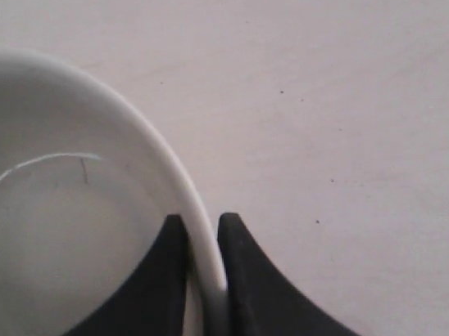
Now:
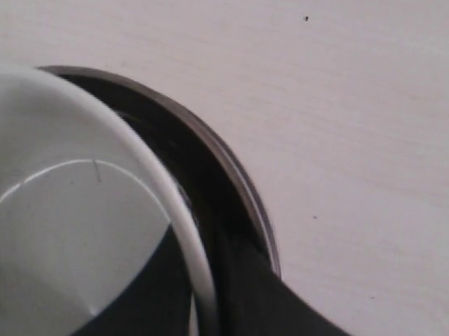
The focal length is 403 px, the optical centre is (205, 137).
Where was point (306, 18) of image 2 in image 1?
out of view
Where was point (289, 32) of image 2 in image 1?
out of view
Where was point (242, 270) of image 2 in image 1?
on the gripper
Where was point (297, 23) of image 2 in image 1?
out of view
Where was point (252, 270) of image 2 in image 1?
on the gripper
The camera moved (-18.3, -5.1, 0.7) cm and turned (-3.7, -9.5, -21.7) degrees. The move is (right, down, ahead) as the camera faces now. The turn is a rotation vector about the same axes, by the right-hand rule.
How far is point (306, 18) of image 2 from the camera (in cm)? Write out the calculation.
Match in image 1: out of view, so can't triangulate
Estimated depth ≈ 19.9 cm
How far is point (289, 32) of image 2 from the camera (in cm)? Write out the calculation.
Match in image 1: out of view, so can't triangulate
Estimated depth ≈ 19.8 cm
